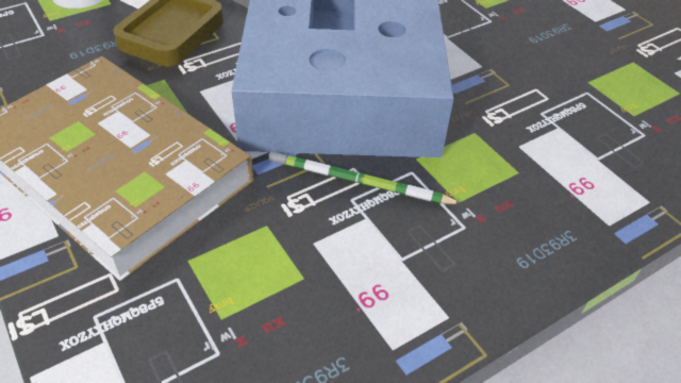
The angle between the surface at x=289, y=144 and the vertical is 0°.
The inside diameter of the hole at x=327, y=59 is 1.1 inches.
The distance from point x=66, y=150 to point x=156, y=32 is 6.8 inches.
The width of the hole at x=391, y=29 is 0.9 inches.
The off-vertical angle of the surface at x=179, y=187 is 90°.
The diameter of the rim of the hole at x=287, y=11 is 0.6 inches.
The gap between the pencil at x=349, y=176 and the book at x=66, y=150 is 0.8 inches.
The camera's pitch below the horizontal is 48°.
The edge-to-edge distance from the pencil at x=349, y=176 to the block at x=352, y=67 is 0.2 inches.
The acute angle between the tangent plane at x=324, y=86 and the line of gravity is 90°.
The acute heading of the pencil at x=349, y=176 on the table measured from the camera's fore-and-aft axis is 74°.
